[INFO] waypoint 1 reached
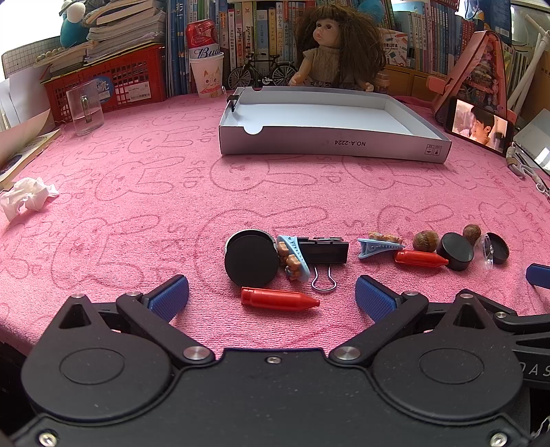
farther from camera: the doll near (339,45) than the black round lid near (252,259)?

Yes.

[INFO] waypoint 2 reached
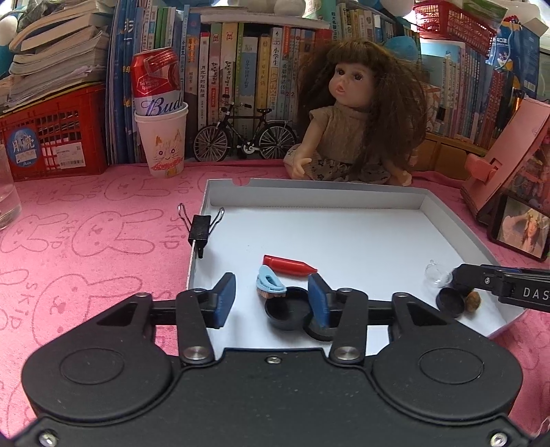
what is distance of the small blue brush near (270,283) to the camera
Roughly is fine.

Approx. 7 in.

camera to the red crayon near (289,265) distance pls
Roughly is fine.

Approx. 8 in.

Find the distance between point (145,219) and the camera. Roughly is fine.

Approx. 10 in.

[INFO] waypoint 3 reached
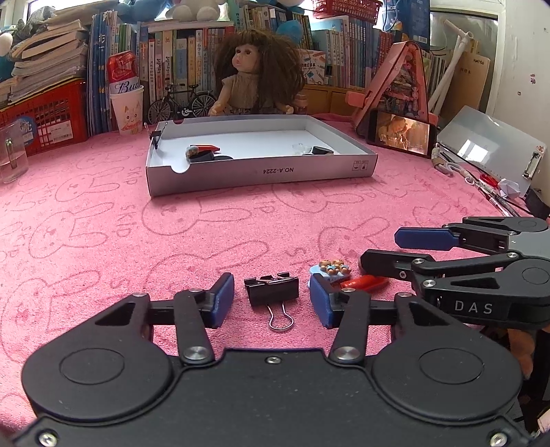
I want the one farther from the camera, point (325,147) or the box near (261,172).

Point (325,147).

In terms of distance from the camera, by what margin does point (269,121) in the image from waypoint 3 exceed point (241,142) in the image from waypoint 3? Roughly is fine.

Approx. 3 in.

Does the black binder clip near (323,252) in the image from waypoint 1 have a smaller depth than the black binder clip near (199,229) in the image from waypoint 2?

Yes.

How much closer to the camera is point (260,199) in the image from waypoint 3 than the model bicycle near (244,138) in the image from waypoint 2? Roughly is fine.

5 in.

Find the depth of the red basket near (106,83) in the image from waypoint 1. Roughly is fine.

Approx. 19 in.

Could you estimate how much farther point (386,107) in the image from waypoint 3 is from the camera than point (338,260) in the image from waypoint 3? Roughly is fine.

Approx. 12 in.

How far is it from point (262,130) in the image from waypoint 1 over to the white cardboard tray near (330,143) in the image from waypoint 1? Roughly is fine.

Approx. 3 in.

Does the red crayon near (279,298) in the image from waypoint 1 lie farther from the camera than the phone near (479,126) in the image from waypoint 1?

No.

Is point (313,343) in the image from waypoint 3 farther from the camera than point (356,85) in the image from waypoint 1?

No.

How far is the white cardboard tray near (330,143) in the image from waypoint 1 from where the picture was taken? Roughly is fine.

Approx. 11 in.

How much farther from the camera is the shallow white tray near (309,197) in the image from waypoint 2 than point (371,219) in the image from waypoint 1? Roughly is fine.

4 in.

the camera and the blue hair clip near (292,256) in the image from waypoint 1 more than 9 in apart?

No.

